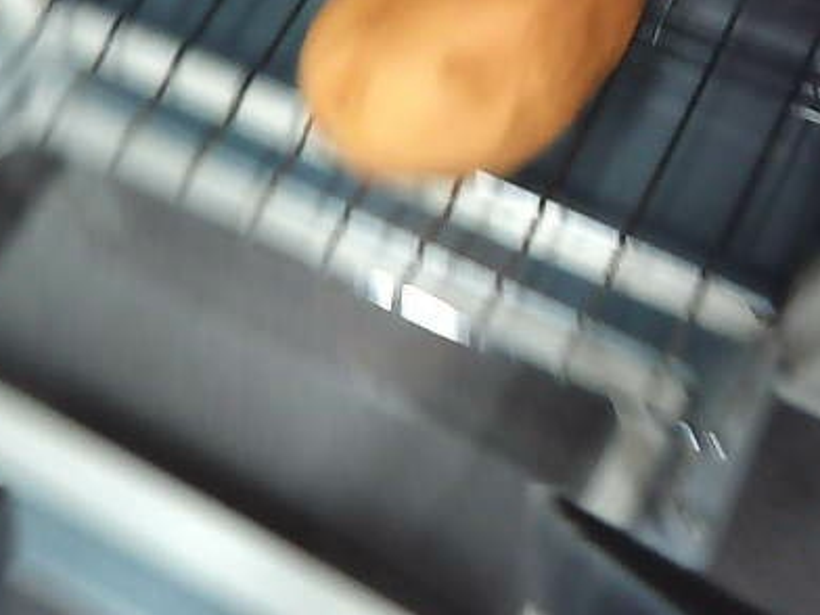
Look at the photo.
To point right at the potato, I need to shift 0.043 meters right and 0.057 meters up.
As far as I can tell, the potato is 0.218 meters from the camera.
